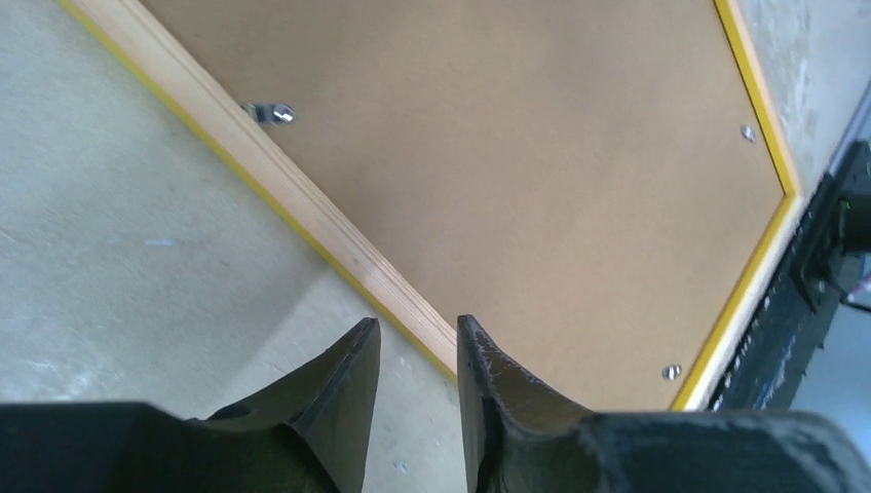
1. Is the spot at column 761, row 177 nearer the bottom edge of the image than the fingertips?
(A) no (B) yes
(A) no
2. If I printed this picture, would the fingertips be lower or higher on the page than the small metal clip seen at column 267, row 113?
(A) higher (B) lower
(B) lower
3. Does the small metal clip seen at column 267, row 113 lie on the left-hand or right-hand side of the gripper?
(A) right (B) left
(B) left
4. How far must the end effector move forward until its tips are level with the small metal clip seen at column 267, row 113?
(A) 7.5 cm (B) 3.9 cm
(A) 7.5 cm
